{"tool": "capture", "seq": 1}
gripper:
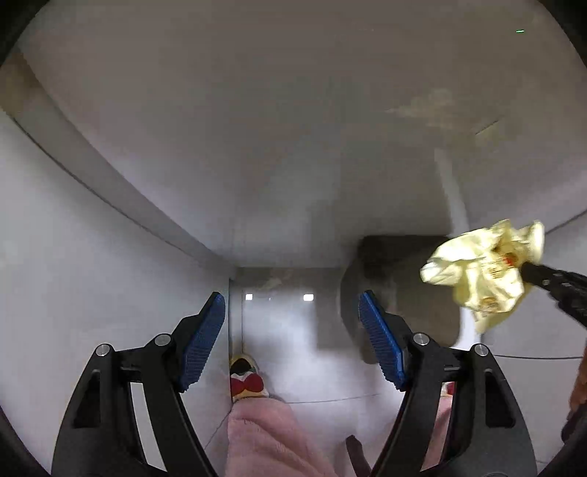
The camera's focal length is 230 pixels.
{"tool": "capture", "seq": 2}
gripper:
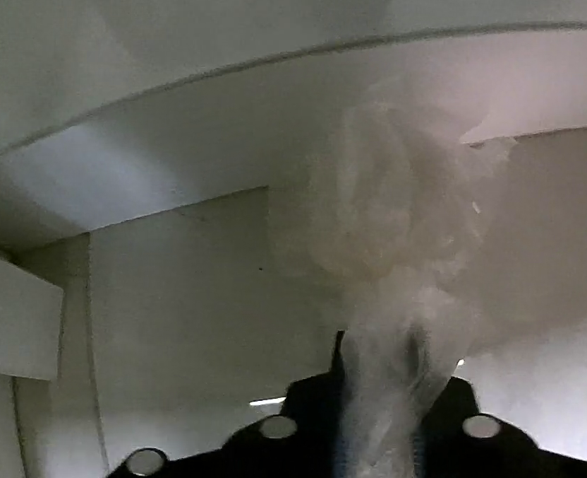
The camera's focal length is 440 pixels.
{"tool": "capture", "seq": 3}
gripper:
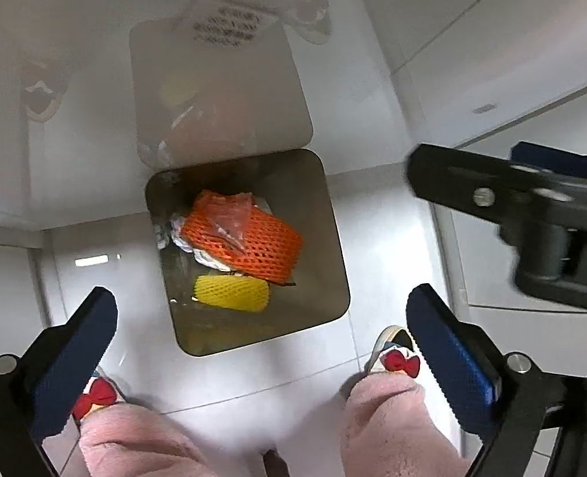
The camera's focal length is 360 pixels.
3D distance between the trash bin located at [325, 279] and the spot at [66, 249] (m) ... 0.51
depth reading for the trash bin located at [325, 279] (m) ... 0.40
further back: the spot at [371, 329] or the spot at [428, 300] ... spot at [371, 329]
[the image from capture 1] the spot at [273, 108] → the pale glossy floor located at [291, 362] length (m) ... 0.61
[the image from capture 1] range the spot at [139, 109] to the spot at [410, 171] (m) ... 0.21
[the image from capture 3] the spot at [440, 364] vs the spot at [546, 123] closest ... spot at [440, 364]
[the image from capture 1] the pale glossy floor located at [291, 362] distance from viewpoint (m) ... 0.56
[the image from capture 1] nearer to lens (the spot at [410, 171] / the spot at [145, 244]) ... spot at [410, 171]
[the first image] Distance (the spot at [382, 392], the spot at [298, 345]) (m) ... 0.31
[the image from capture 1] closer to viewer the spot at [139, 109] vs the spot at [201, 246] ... spot at [139, 109]
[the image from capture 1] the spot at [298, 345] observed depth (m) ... 0.57
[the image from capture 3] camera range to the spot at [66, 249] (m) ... 0.59
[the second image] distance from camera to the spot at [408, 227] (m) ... 0.11
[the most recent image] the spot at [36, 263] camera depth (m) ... 0.56
